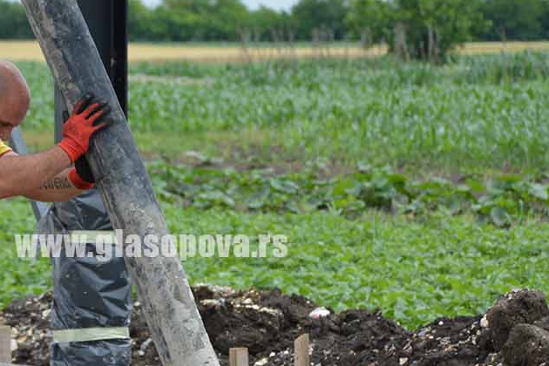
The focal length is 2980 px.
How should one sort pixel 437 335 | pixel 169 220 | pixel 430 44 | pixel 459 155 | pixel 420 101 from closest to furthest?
pixel 437 335
pixel 169 220
pixel 459 155
pixel 420 101
pixel 430 44

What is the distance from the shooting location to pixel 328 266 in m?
26.6

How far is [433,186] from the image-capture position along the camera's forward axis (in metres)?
34.8

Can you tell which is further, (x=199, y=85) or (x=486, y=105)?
(x=199, y=85)

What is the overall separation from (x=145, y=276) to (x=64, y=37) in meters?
0.85

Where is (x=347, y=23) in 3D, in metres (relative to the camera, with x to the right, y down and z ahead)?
(1.69, -3.69, 69.43)

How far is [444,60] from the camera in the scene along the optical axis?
61151 millimetres

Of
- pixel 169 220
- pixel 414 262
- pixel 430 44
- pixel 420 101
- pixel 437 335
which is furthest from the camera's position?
pixel 430 44

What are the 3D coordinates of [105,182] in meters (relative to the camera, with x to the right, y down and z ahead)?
(-0.56, 0.00, 9.89)

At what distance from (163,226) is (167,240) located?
0.26 ft

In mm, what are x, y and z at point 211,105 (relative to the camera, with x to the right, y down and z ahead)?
(-1200, -1465, 56646)

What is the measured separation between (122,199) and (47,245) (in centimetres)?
864

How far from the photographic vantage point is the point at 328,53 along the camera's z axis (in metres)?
65.6

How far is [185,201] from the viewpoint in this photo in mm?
39178

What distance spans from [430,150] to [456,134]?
55cm

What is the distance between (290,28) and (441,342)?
4970cm

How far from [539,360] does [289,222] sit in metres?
15.8

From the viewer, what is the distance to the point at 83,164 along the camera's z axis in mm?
9979

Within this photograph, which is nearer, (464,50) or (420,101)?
(420,101)

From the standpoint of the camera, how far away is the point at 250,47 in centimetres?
7277

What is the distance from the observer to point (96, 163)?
990cm

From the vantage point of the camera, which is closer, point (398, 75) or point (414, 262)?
point (414, 262)

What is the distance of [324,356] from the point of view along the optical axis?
19258 millimetres
